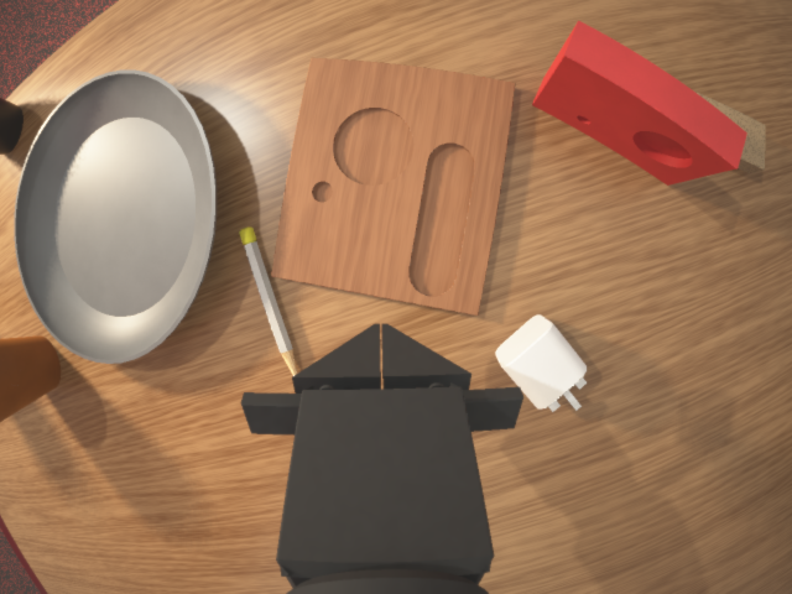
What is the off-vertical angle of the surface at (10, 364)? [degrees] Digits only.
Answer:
7
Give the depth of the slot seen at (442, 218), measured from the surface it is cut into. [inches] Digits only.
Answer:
0.2
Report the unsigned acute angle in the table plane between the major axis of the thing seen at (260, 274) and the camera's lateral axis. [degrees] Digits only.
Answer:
72
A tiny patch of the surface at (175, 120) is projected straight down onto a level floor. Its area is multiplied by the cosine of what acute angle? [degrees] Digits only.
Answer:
33
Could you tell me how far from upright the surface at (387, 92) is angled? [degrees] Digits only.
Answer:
90
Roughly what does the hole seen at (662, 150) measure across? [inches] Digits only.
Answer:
1.5
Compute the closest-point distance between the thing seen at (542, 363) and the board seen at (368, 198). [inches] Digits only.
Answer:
1.0
